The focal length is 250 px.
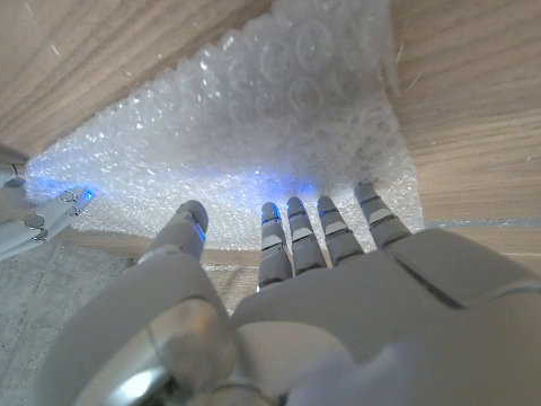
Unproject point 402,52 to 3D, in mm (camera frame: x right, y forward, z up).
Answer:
(44, 81, 46)

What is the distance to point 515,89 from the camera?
84mm

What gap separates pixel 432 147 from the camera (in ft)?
0.377

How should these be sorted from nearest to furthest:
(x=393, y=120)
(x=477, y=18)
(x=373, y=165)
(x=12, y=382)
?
(x=477, y=18) < (x=393, y=120) < (x=373, y=165) < (x=12, y=382)

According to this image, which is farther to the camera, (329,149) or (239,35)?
(329,149)

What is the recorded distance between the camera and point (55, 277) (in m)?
0.781

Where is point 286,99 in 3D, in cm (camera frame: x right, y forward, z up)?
(0.7, 9.8, 3.7)

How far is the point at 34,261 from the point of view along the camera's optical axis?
743 millimetres

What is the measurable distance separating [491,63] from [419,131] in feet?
0.106

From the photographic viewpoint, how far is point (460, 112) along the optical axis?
0.316 feet

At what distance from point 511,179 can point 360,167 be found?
0.265 feet

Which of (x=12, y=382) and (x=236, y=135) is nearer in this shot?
(x=236, y=135)

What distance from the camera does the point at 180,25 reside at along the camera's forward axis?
0.090 meters

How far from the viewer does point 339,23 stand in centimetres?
7.6

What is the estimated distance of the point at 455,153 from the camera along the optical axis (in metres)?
0.116

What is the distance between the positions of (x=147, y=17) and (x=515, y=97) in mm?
133

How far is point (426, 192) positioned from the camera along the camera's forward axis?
0.482 ft

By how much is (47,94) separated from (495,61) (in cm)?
19.7

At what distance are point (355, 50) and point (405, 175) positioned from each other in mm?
69

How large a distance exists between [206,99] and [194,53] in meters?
0.015

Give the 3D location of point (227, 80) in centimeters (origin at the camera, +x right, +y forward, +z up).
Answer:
(-1.6, 9.7, 4.2)

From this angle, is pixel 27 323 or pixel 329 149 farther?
pixel 27 323

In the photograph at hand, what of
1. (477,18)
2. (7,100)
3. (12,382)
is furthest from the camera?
(12,382)
